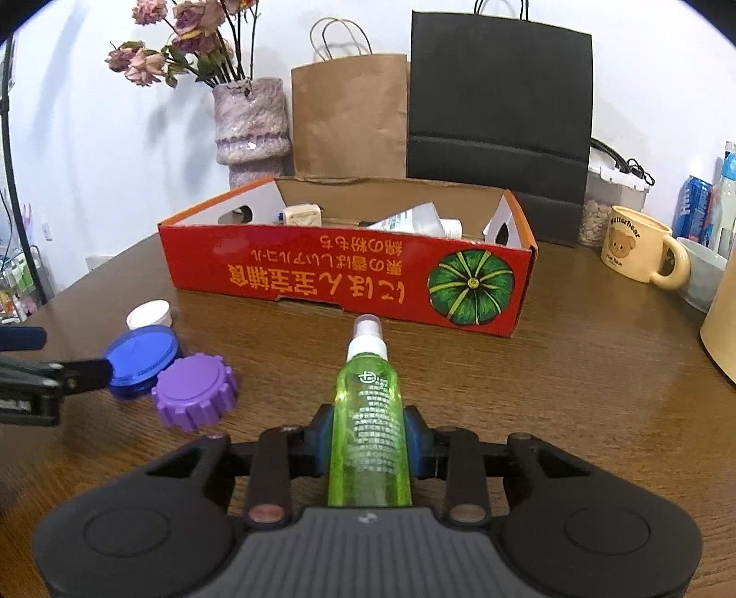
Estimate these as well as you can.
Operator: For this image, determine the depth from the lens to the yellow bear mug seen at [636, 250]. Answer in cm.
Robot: 32.0
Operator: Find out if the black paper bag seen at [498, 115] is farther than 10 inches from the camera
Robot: yes
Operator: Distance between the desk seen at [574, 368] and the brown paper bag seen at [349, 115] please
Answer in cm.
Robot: 47.4
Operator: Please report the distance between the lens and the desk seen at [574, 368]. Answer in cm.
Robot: 21.0
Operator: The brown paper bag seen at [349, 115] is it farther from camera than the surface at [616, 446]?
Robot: yes
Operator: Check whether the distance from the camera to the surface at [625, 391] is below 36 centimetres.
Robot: yes
